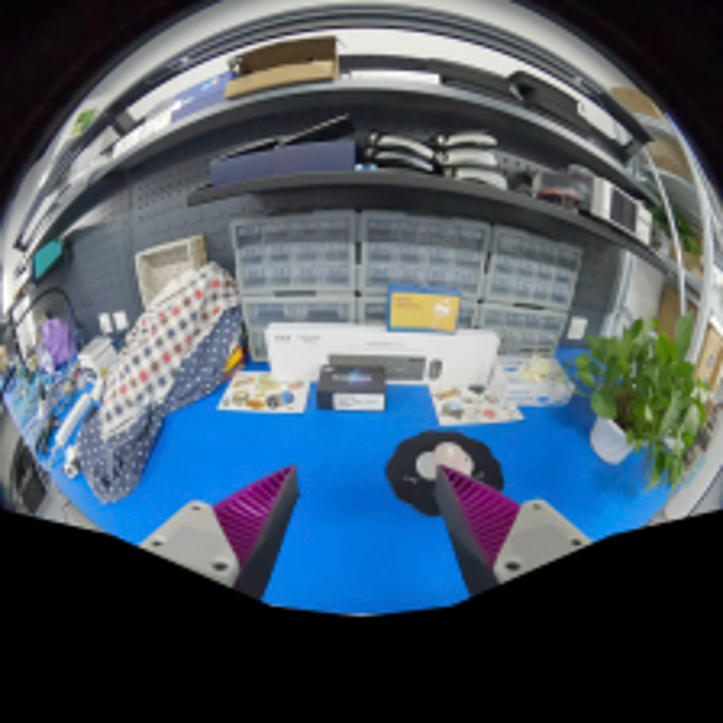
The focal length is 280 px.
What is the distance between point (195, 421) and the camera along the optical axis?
1.809 feet

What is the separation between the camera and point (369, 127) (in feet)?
1.736

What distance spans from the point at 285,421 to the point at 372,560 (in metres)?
0.338

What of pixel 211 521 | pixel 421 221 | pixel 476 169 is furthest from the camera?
pixel 421 221

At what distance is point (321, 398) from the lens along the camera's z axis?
58.6 centimetres

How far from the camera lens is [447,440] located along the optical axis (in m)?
0.527

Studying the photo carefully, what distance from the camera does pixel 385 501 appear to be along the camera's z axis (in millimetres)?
417

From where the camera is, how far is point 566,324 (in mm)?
798

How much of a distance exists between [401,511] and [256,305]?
0.551 meters

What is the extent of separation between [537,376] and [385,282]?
1.379 ft

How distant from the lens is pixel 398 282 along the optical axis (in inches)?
24.11

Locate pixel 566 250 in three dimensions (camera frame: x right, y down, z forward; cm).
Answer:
(50.9, -27.5, 52.2)

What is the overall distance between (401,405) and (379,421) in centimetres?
7.4

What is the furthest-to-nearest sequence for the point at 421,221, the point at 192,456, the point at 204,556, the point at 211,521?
the point at 421,221 → the point at 192,456 → the point at 211,521 → the point at 204,556

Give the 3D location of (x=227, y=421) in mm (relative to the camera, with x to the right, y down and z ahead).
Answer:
(-295, 133, 560)

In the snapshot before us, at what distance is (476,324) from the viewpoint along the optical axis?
2.140 feet

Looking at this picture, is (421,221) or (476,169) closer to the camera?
(476,169)

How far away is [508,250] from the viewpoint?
54.6cm

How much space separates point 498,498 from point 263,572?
0.104 meters

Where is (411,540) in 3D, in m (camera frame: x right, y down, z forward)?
(0.074, 0.270, 0.356)

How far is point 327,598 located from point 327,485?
0.665 ft

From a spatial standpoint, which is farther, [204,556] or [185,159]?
[185,159]

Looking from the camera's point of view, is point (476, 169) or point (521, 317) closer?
point (476, 169)
